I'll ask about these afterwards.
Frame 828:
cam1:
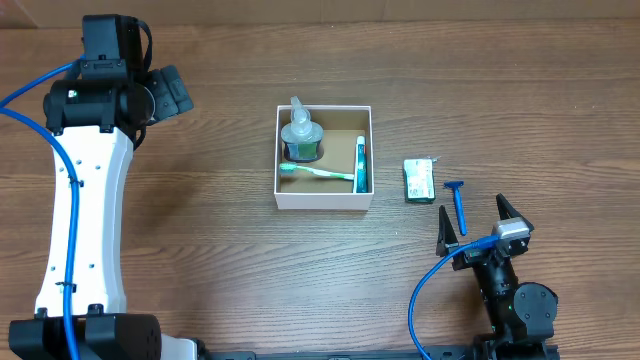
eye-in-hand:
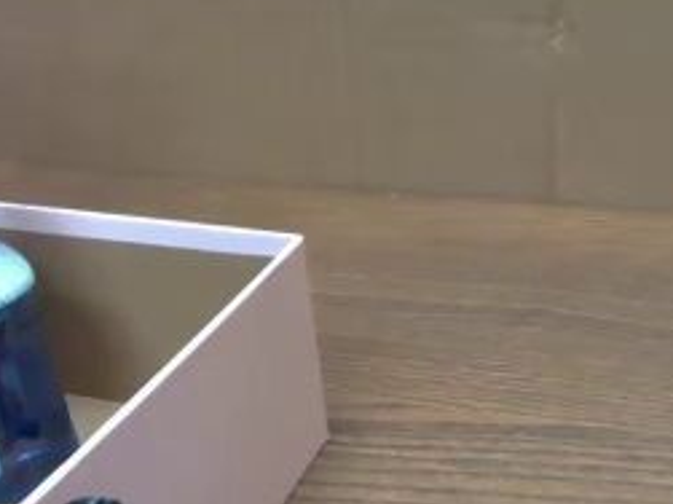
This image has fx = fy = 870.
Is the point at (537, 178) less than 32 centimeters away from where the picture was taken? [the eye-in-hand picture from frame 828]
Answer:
No.
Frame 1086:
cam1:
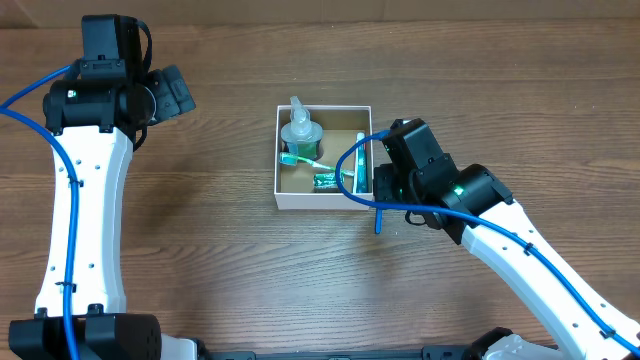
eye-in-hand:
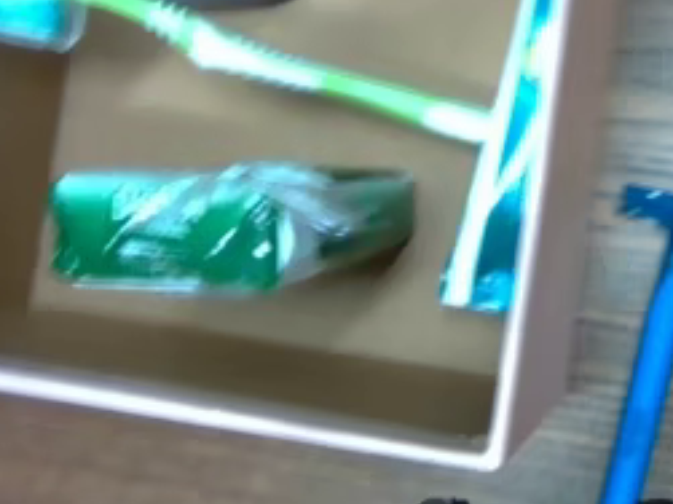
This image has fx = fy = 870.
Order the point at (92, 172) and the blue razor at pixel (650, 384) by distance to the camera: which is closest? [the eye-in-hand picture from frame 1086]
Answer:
The blue razor at pixel (650, 384).
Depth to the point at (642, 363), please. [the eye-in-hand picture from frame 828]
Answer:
44.2 centimeters.
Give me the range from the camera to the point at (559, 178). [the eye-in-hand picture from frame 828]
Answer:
61.5 centimeters.
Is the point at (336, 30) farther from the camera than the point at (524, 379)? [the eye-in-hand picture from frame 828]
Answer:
Yes.
